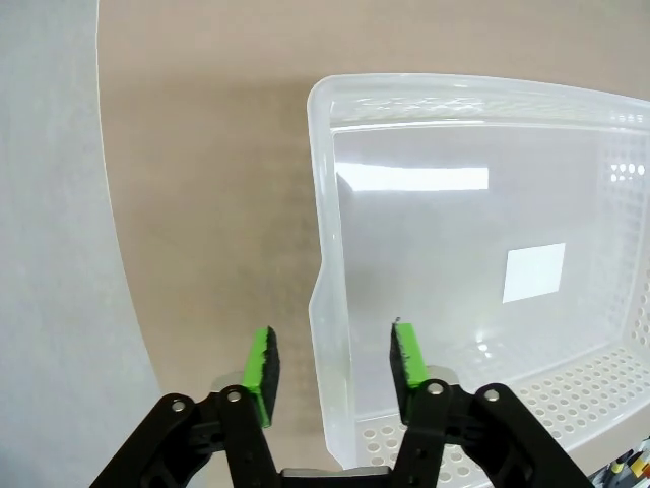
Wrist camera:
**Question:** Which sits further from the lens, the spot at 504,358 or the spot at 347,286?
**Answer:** spot at 504,358

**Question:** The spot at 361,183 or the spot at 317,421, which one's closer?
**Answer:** spot at 361,183

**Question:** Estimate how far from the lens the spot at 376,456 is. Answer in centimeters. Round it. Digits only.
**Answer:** 20

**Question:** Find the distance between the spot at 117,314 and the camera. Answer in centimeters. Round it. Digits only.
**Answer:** 109

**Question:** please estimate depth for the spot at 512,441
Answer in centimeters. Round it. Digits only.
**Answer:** 8

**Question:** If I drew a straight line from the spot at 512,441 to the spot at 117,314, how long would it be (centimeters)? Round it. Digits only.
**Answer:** 126

